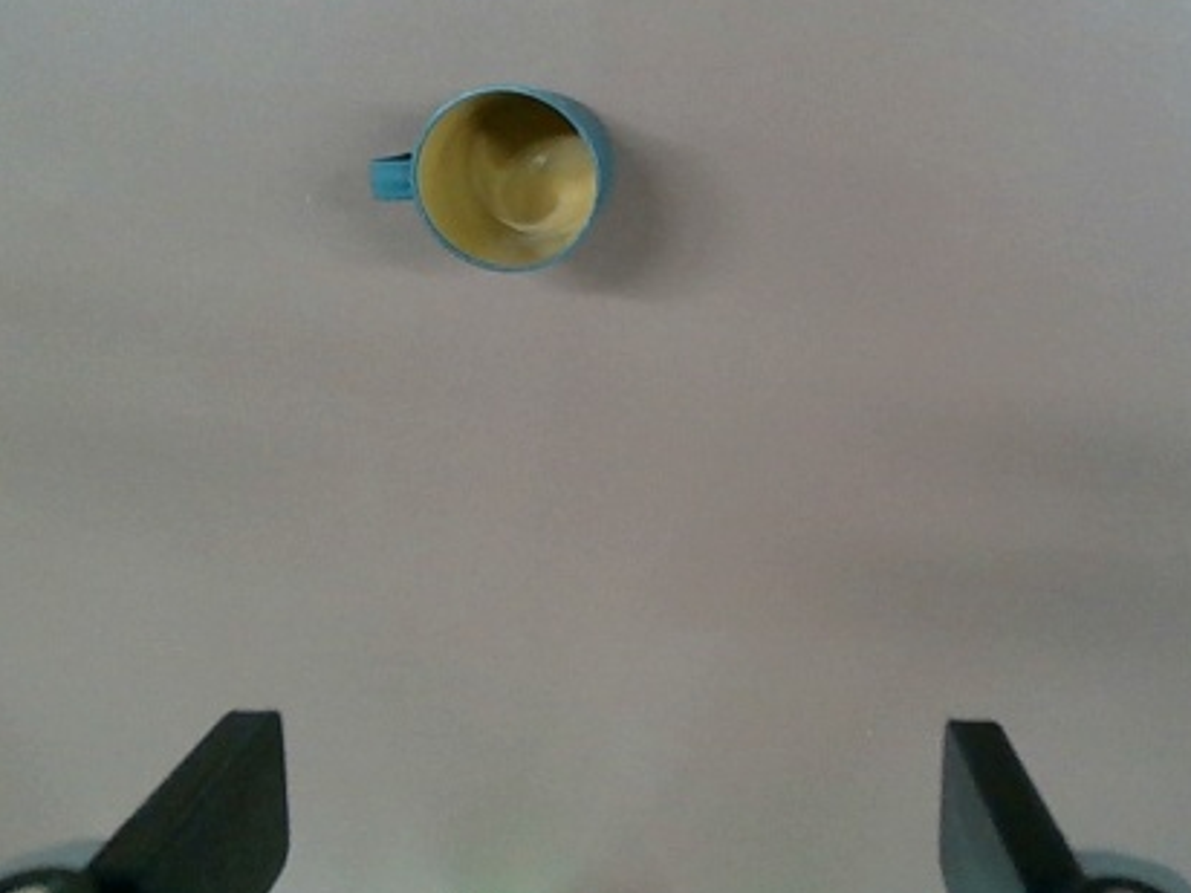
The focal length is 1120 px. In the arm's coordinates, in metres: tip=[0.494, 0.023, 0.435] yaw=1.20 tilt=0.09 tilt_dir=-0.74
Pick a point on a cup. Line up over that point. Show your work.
Cup: pixel (507, 174)
Going straight down, the gripper lands at: (695, 287)
Offset right in the image ~ -0.096 m
Offset up in the image ~ 0.060 m
Image right, in the arm's axes = (cos(yaw), sin(yaw)) = (cos(1.20), sin(1.20)) = (0.362, 0.932)
Image up, in the arm's axes = (-sin(yaw), cos(yaw)) = (-0.932, 0.362)
Move = offset right * image right + offset up * image up = -0.096 * (0.362, 0.932) + 0.060 * (-0.932, 0.362) = (-0.091, -0.068) m
Goal = tip + move = (0.494, 0.023) + (-0.091, -0.068) = (0.403, -0.045) m
Length of the move = sqrt((-0.091)**2 + (-0.068)**2) = 0.114 m
Lined up before moving (within 0.02 m)? 0.114 >= 0.02, so no
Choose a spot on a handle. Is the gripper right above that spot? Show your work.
Handle: pixel (391, 174)
Going straight down, the gripper lands at: (695, 287)
Offset right in the image ~ -0.135 m
Offset up in the image ~ 0.066 m
Image right, in the arm's axes = (cos(yaw), sin(yaw)) = (cos(1.20), sin(1.20)) = (0.362, 0.932)
Image up, in the arm's axes = (-sin(yaw), cos(yaw)) = (-0.932, 0.362)
Move = offset right * image right + offset up * image up = -0.135 * (0.362, 0.932) + 0.066 * (-0.932, 0.362) = (-0.110, -0.102) m
Goal = tip + move = (0.494, 0.023) + (-0.110, -0.102) = (0.384, -0.079) m
Length of the move = sqrt((-0.110)**2 + (-0.102)**2) = 0.150 m
Lined up (within 0.02 m)? 0.150 >= 0.02, so no
